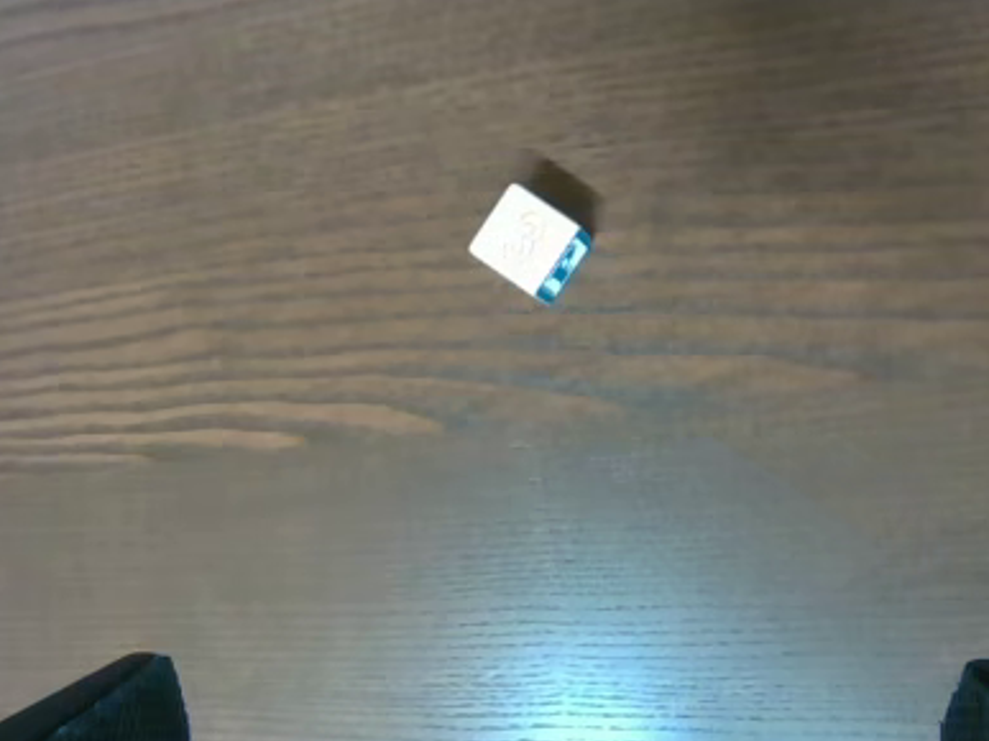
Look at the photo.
the block seen at x=530, y=241 real width:
37 mm
